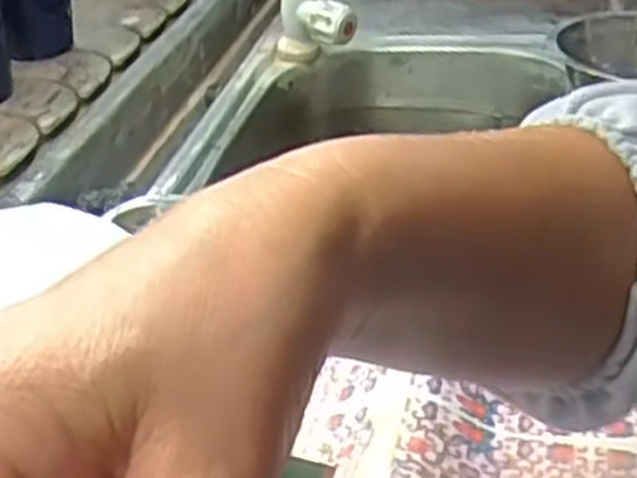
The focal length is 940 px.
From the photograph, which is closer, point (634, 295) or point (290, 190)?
point (290, 190)

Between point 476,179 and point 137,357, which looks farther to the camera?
point 476,179

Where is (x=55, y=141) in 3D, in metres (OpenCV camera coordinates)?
(-0.214, -0.079, 0.777)

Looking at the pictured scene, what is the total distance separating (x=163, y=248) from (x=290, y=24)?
85.2cm

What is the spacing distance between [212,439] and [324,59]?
0.870 meters

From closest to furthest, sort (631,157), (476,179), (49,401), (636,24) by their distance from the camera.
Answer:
(49,401) → (476,179) → (631,157) → (636,24)

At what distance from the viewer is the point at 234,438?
0.161 m

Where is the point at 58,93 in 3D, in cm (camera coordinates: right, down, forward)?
(-23.7, -13.2, 87.2)

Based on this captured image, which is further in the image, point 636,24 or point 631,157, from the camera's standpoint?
point 636,24

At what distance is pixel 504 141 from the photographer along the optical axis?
0.245 m

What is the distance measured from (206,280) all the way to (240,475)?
1.39 inches

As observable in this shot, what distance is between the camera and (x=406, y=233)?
205mm

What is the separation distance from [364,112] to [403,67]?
0.229ft

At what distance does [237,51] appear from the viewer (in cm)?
111.9

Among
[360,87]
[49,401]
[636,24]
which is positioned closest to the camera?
[49,401]

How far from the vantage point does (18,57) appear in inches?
37.89

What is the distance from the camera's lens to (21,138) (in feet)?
2.529

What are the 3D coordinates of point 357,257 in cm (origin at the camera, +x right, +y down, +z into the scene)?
(0.8, 0.4, 19.3)

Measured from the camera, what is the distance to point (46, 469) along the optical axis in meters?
0.156

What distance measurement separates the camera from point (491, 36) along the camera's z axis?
101.6 centimetres

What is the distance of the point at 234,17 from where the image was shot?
113.7cm

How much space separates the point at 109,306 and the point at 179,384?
19 millimetres
